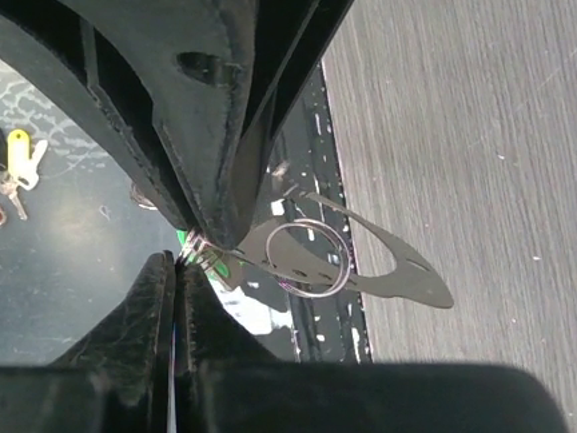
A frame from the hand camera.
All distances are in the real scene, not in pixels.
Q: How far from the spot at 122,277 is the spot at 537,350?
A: 34.6 cm
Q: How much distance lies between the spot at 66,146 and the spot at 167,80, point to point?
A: 49.7 cm
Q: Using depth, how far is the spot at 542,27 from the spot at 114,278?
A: 40.5 cm
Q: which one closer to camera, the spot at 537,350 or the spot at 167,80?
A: the spot at 167,80
